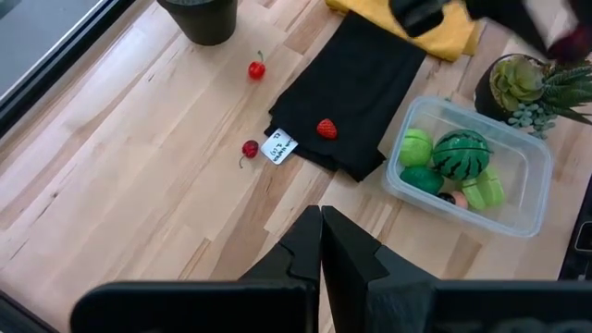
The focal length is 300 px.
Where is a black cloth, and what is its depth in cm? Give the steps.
Pixel: (350, 87)
Edge pixels: (303, 71), (390, 118)
Size in pixels = sqrt((390 - 303)^2 + (118 - 71)^2) = 99 px
Real size: about 14.4 cm
Depth = focal length * real size / size in pixels = 300 * 14.4 / 99 = 43.6 cm
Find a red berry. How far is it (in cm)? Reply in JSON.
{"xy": [326, 128], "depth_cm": 40.4}
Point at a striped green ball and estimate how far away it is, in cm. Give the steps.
Pixel: (461, 149)
Edge pixels: (462, 129), (462, 179)
Size in pixels = 179 - 129 = 50 px
Real size: about 5.9 cm
Depth = focal length * real size / size in pixels = 300 * 5.9 / 50 = 35.4 cm
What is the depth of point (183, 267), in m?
0.366
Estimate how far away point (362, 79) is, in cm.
44.1
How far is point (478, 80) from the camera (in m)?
0.462
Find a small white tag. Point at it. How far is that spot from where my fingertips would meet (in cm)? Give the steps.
Where the fingertips would meet: pixel (325, 221), depth: about 11.0 cm
Small white tag: pixel (280, 143), depth: about 41.2 cm
Forward = object depth - fingertip depth = 41.2 - 11.0 = 30.2 cm
Right of the fingertips: about -3.4 cm
Down from the fingertips: about -5.4 cm
Straight-line distance = sqrt(forward^2 + right^2 + down^2) = sqrt(30.2^2 + (-3.4)^2 + (-5.4)^2) = 30.9 cm
